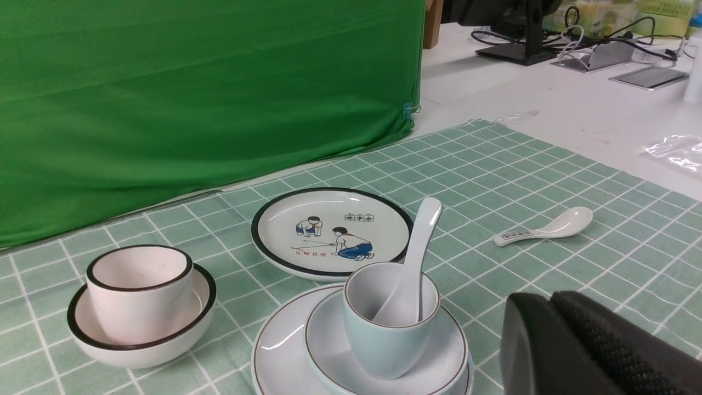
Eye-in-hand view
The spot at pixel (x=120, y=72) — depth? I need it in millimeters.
558mm.
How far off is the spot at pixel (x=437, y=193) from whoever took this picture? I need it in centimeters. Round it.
71cm.
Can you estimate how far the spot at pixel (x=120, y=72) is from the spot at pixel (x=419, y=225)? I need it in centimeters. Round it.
39cm.
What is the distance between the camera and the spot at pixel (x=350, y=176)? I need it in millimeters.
736mm.
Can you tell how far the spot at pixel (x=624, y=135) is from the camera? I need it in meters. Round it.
0.94m.
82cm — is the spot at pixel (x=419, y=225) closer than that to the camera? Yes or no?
Yes.
